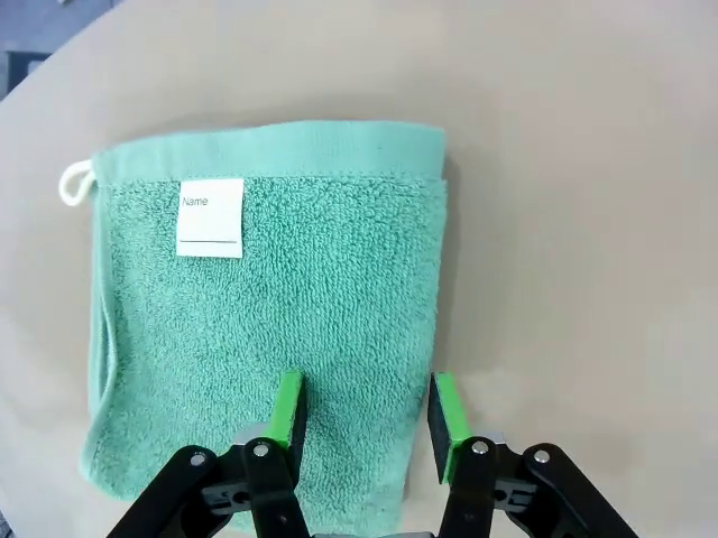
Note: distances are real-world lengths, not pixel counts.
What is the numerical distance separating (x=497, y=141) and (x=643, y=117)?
66 mm

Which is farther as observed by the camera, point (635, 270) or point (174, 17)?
point (174, 17)

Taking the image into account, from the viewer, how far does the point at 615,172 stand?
0.135 meters

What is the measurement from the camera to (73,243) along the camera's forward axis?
202mm

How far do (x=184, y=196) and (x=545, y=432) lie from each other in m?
0.183

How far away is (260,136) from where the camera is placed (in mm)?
137

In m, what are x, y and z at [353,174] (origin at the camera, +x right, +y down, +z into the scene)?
(-0.002, -0.034, 0.131)

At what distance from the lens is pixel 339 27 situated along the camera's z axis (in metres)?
0.149

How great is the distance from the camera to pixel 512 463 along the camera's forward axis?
0.304 feet

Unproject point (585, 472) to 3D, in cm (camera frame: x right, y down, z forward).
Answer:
(10.7, 9.3, 15.9)

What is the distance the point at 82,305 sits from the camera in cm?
20.9

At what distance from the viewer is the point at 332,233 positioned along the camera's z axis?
136mm

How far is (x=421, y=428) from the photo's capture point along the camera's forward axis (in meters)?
0.170

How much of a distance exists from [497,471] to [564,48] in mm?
154

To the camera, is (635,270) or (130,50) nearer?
(635,270)

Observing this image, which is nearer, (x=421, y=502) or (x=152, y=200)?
(x=152, y=200)

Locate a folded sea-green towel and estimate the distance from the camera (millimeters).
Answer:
(269, 325), 148 millimeters

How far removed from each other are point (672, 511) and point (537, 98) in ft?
0.748
